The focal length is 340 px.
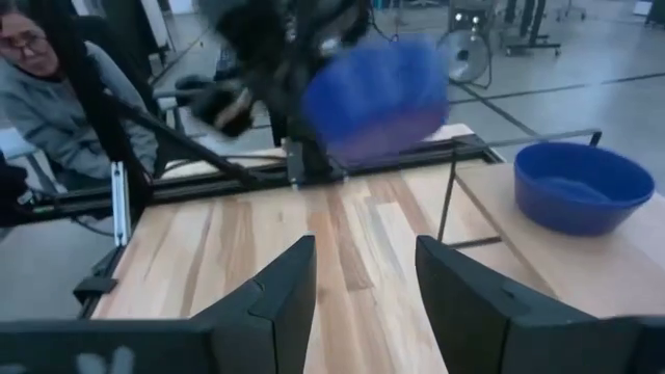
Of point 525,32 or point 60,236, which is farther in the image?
point 525,32

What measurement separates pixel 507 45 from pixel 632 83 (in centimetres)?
137.7

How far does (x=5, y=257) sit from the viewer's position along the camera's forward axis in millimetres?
1669

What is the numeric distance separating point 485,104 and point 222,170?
2.915 meters

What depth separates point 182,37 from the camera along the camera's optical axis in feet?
13.481

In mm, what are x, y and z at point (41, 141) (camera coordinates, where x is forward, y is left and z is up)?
(1177, 1033, 165)

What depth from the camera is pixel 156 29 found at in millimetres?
3701

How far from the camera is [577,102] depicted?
2.903m

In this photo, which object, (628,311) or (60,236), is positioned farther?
(60,236)

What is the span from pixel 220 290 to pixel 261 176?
266 mm

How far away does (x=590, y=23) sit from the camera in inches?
189.41

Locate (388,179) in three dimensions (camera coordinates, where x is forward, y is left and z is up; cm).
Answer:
(69.3, -11.0, 1.9)

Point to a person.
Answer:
(43, 84)

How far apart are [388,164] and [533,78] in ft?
11.007

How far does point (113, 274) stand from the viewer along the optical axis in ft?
1.724

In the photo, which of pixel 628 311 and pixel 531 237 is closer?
pixel 628 311

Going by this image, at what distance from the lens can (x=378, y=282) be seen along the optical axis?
0.482 m

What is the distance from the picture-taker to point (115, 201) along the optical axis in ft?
1.953
